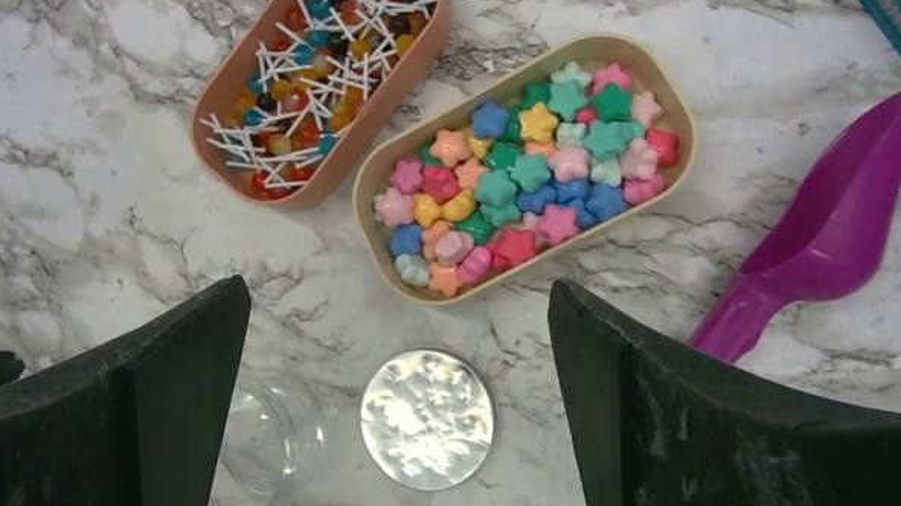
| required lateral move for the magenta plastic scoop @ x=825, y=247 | right |
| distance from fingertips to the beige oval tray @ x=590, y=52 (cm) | 25.0 |
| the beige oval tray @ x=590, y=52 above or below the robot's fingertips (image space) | above |
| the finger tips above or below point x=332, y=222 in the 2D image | below |
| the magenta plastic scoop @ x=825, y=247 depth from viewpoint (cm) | 27.5 |
